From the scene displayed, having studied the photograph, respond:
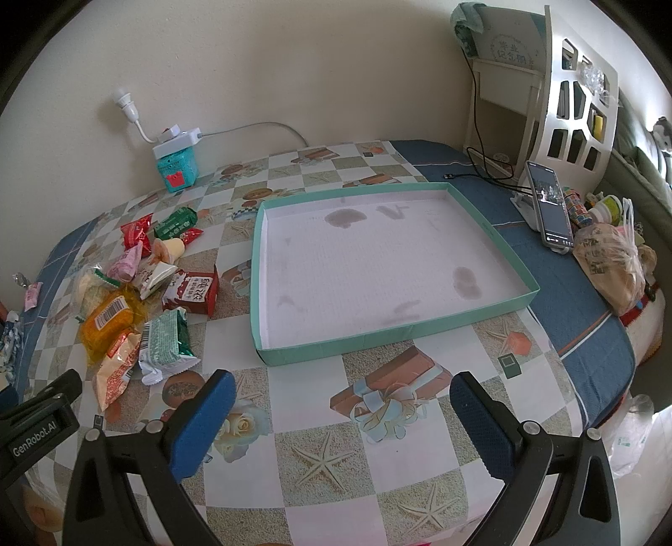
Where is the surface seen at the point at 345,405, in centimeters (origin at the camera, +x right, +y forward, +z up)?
(0.4, 19.2, -8.7)

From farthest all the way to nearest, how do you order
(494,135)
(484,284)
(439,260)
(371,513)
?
(494,135) → (439,260) → (484,284) → (371,513)

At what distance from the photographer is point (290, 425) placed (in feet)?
0.601

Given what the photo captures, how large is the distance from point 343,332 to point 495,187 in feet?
1.475

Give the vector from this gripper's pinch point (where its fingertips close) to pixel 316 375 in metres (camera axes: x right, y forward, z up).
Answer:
(-0.021, 0.082, -0.030)

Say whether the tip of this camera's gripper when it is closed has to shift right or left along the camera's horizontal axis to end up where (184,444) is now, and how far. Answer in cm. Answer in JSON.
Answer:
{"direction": "left", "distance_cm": 4.9}

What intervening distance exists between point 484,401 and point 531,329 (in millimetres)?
216

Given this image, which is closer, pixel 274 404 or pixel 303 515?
pixel 303 515

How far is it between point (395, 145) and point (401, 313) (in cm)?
50.4

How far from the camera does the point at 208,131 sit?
0.452 m

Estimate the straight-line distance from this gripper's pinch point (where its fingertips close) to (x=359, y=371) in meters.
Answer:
0.088

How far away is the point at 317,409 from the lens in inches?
7.52

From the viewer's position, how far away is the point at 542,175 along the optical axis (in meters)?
0.315

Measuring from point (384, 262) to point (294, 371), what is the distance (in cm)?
15.7

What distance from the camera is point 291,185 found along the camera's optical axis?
1.392 feet

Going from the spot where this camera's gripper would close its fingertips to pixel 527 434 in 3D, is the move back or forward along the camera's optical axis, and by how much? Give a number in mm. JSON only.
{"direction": "back", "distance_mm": 73}

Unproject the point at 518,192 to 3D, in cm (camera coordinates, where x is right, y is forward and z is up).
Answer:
(35.2, 39.3, 20.6)

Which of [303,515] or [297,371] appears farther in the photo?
[297,371]

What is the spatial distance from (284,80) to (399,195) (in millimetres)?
391

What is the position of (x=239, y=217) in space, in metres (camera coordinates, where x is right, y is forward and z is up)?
(-0.158, 0.369, 0.122)

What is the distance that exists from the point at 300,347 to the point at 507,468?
6.67 inches

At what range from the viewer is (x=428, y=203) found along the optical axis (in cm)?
37.2

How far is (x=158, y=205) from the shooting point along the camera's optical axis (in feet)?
1.449

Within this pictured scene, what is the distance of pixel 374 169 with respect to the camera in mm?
454

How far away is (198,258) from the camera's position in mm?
316

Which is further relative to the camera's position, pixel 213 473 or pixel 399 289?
pixel 399 289

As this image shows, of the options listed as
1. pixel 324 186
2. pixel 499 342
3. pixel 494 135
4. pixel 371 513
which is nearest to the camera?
pixel 371 513
